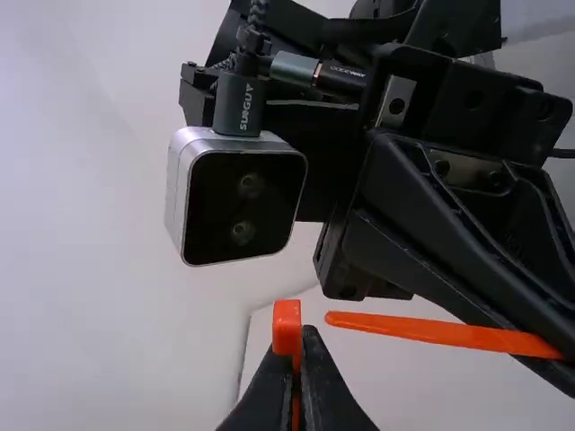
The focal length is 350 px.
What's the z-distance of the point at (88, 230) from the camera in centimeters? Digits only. 58.0
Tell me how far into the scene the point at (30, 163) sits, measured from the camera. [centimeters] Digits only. 52.5
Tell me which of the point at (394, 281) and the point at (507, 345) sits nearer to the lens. point at (507, 345)
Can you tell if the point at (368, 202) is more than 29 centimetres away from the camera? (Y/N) N
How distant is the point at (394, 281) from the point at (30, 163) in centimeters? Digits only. 60.8
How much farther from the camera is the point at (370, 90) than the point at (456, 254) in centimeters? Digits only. 3.5
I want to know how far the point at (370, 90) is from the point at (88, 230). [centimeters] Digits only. 59.0
